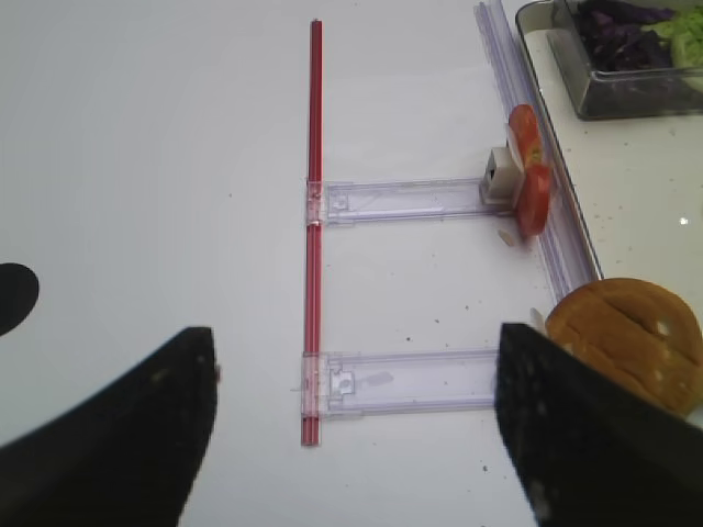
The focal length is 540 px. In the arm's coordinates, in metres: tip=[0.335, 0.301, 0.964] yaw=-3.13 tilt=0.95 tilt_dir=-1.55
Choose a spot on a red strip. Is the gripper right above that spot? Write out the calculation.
Red strip: pixel (313, 268)
Spot straight below the gripper: (356, 495)
Error right in the picture ≈ -0.027 m
Error up in the picture ≈ 0.135 m
Picture right, in the arm's axes = (cos(yaw), sin(yaw)) = (cos(-3.13), sin(-3.13)) = (-1.000, -0.012)
Picture up, in the arm's axes = (-sin(yaw), cos(yaw)) = (0.012, -1.000)
Move = error right × picture right + error up × picture up = -0.027 × (-1.000, -0.012) + 0.135 × (0.012, -1.000) = (0.029, -0.135) m
Target = tip + move = (0.335, 0.301) + (0.029, -0.135) = (0.364, 0.166) m
Distance to move = √(0.029² + (-0.135)²) = 0.138 m
Lined up (within 0.02 m)? 0.138 ≥ 0.02, so no
